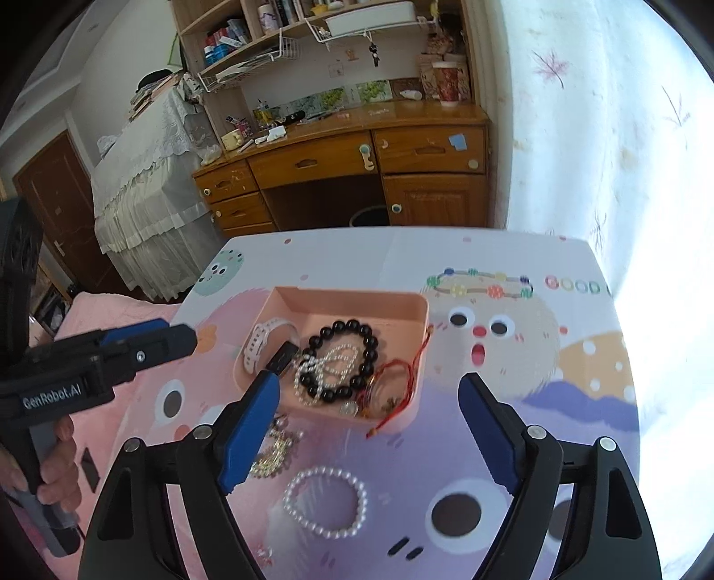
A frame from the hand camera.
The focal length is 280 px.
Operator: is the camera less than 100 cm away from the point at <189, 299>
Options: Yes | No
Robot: Yes
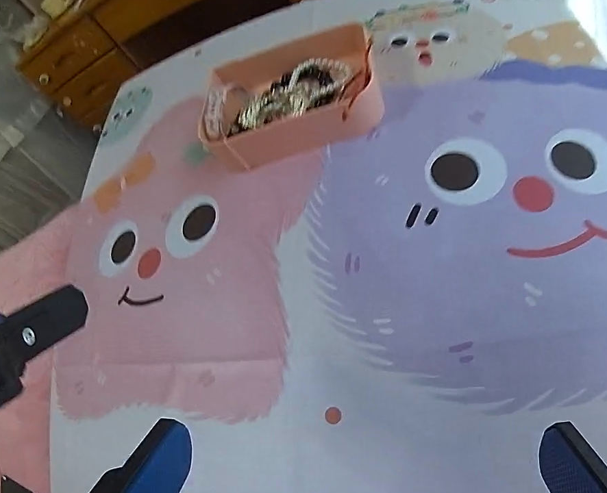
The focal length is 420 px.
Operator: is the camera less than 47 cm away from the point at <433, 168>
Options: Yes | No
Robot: Yes
